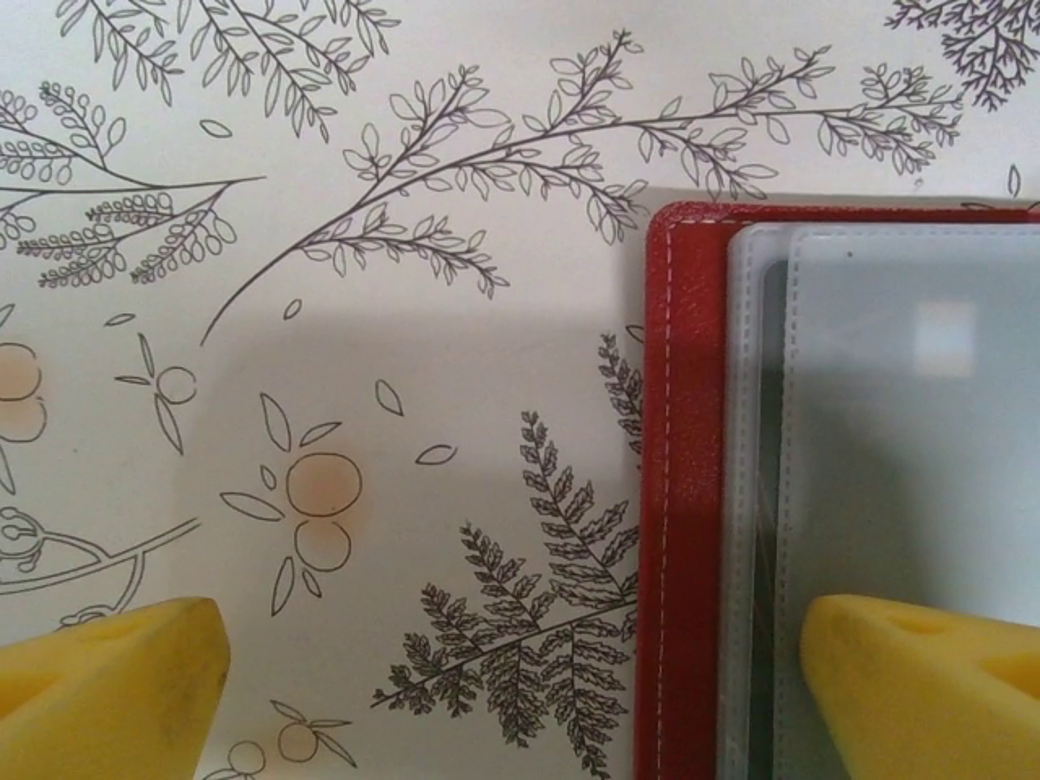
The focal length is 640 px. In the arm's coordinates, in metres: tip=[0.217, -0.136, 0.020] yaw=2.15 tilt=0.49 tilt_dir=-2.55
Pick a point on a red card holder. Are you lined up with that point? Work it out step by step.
Red card holder: pixel (688, 242)
Spot straight below the gripper: (537, 602)
Gap right in the image: about 0.024 m
Gap up in the image: about 0.056 m
Image right, in the arm's axes = (cos(yaw), sin(yaw)) = (cos(2.15), sin(2.15)) = (-0.547, 0.837)
Image up, in the arm's axes = (-sin(yaw), cos(yaw)) = (-0.837, -0.547)
Move = gap right * image right + gap up * image up = 0.024 * (-0.547, 0.837) + 0.056 * (-0.837, -0.547) = (-0.060, -0.011) m
Goal = tip + move = (0.217, -0.136) + (-0.060, -0.011) = (0.157, -0.147) m
Distance to move = sqrt((-0.060)^2 + (-0.011)^2) = 0.061 m
Lined up (within 0.02 m)? 0.061 >= 0.02, so no
